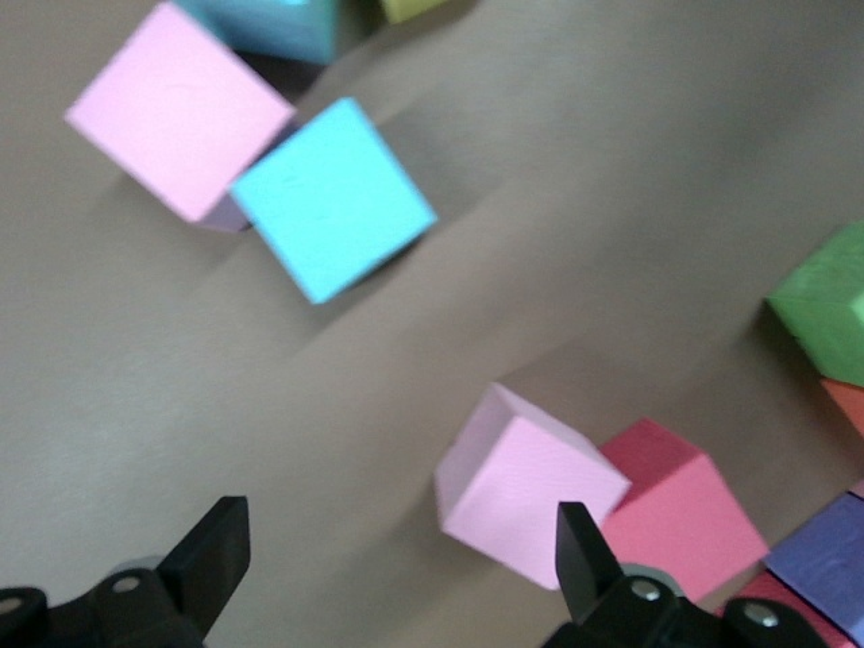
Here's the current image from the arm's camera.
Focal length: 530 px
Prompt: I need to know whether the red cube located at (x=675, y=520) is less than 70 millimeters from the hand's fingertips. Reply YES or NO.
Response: NO.

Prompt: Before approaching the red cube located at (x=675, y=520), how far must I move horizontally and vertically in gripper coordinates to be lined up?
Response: Right by 117 millimeters and down by 28 millimeters.

